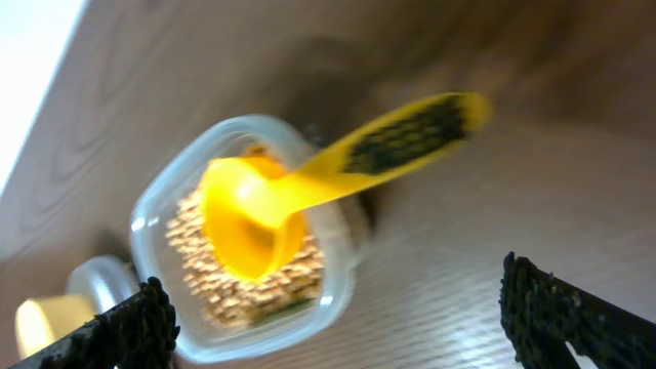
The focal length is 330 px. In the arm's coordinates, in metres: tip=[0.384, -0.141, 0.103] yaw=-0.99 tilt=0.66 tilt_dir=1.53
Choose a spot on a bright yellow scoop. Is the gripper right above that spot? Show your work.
Bright yellow scoop: at (256, 199)
Spot straight below the gripper: (432, 232)
Error right in the picture ≈ -0.071 m
Error up in the picture ≈ 0.021 m
Picture right, in the arm's axes = (cos(yaw), sin(yaw)) = (cos(-0.99), sin(-0.99)) = (0.549, -0.836)
Picture up, in the arm's axes = (-sin(yaw), cos(yaw)) = (0.836, 0.549)
Move = error right * picture right + error up * picture up = -0.071 * (0.549, -0.836) + 0.021 * (0.836, 0.549) = (-0.021, 0.071) m
Goal = tip + move = (0.384, -0.141) + (-0.021, 0.071) = (0.363, -0.070) m
Distance to move = sqrt((-0.021)^2 + 0.071^2) = 0.074 m
Lined up (within 0.02 m)? 0.074 >= 0.02, so no
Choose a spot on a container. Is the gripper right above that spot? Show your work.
Container: at (210, 343)
Spot straight below the gripper: (432, 232)
Error right in the picture ≈ -0.118 m
Error up in the picture ≈ -0.074 m
Picture right, in the arm's axes = (cos(yaw), sin(yaw)) = (cos(-0.99), sin(-0.99)) = (0.549, -0.836)
Picture up, in the arm's axes = (-sin(yaw), cos(yaw)) = (0.836, 0.549)
Move = error right * picture right + error up * picture up = -0.118 * (0.549, -0.836) + (-0.074) * (0.836, 0.549) = (-0.127, 0.058) m
Goal = tip + move = (0.384, -0.141) + (-0.127, 0.058) = (0.257, -0.083) m
Distance to move = sqrt((-0.127)^2 + 0.058^2) = 0.140 m
Lined up (within 0.02 m)? 0.140 >= 0.02, so no
